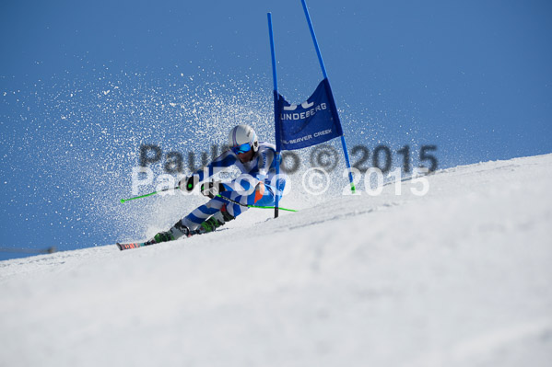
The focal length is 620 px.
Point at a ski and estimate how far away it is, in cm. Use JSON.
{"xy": [134, 245], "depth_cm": 498.7}
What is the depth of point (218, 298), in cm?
259.9
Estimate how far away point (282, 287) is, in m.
2.604
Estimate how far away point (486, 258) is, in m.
2.597
